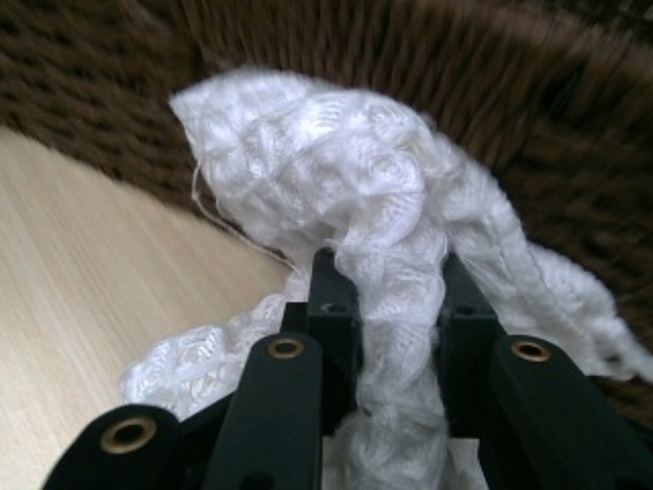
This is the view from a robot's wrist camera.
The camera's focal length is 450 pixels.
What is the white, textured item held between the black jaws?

a knitted-looking cloth

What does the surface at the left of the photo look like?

It is a pale surface with a light wood grain.

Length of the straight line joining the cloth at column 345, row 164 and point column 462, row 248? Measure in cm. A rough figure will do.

3

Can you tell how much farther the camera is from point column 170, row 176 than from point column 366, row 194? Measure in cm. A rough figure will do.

9

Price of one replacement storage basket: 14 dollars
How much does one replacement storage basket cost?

One replacement storage basket costs 14 dollars.

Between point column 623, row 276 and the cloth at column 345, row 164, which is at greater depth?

point column 623, row 276

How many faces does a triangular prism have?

five faces

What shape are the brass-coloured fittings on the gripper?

round rings

